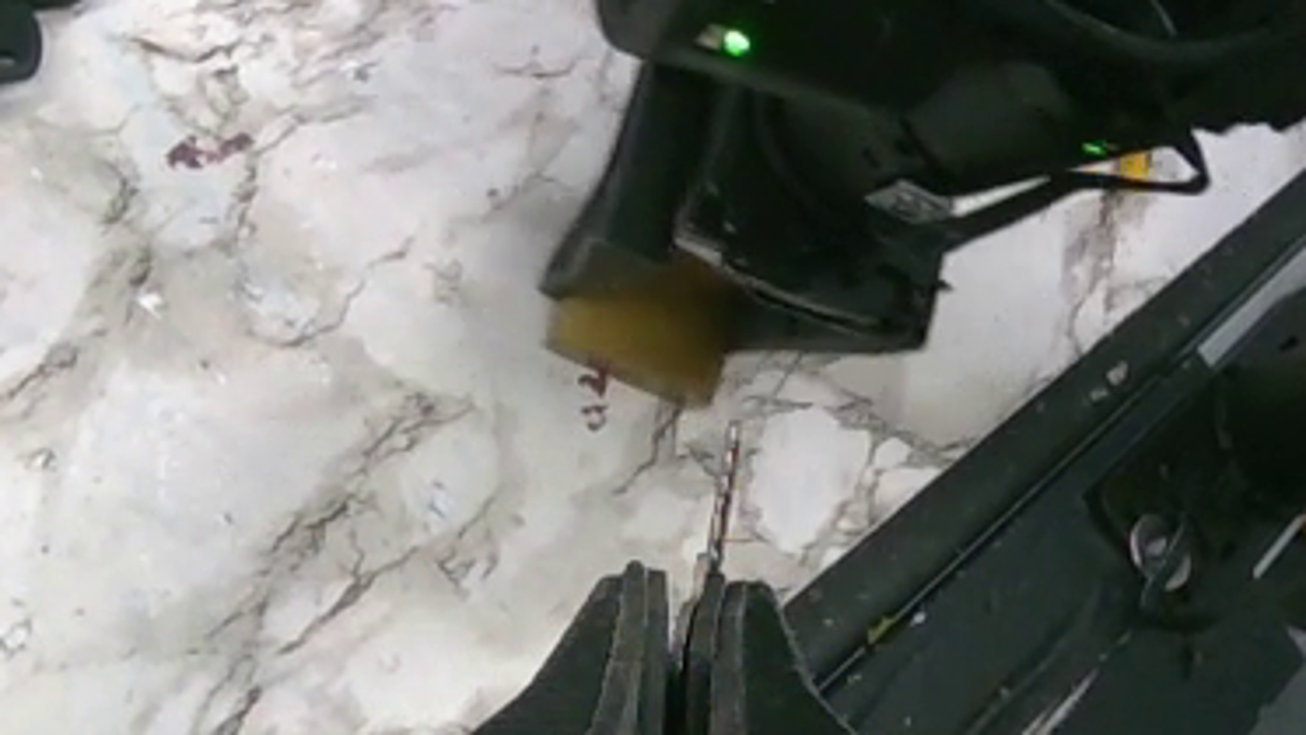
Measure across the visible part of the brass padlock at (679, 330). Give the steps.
True span ≈ 5.0 cm
Opposite edges: (589, 294), (729, 350)
Span in pixels = sqrt((729 - 589)^2 + (350 - 294)^2) = 151 px
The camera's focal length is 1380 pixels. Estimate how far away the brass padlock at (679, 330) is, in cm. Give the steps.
Depth = focal length * true span / span in pixels = 1380 * 5.0 / 151 = 45.7 cm
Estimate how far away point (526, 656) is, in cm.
39.6
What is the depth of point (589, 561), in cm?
41.4
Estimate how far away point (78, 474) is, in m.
0.347
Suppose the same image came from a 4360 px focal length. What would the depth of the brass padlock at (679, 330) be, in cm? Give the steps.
Depth = focal length * true span / span in pixels = 4360 * 5.0 / 151 = 144.4 cm
